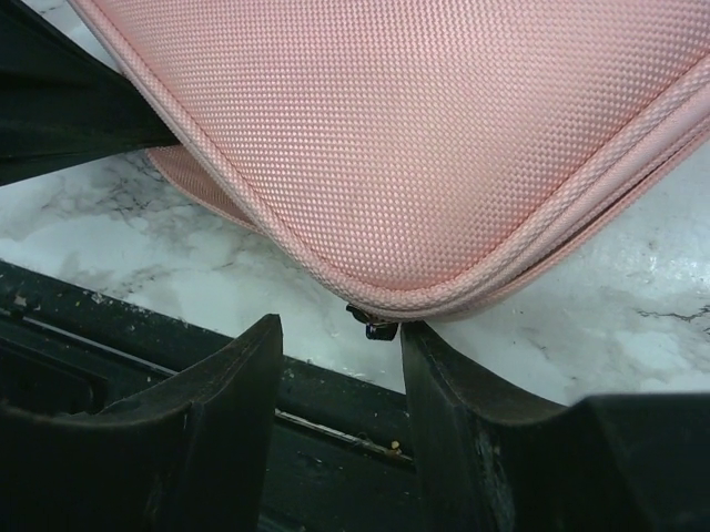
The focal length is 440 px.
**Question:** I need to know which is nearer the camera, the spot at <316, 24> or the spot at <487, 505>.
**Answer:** the spot at <487, 505>

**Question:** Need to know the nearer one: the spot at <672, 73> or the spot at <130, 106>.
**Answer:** the spot at <672, 73>

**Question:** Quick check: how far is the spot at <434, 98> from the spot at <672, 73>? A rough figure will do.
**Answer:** 50 millimeters

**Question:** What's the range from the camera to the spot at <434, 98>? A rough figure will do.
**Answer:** 101 millimeters

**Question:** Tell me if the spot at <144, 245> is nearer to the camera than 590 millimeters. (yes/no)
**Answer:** yes

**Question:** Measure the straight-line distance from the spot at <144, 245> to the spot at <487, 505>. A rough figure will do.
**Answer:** 230 millimeters

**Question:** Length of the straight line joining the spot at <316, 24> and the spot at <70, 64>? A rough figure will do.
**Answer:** 112 millimeters

